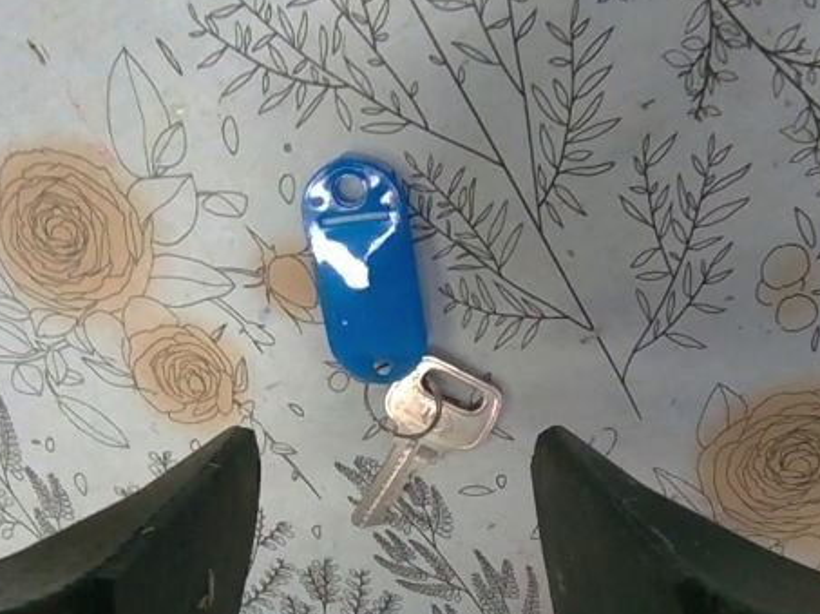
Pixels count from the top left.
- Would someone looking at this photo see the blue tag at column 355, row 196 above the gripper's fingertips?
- yes
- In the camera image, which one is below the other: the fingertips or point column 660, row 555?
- point column 660, row 555
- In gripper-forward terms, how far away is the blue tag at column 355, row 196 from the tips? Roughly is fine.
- 42 mm
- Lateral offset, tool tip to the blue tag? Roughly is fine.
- left 8 mm
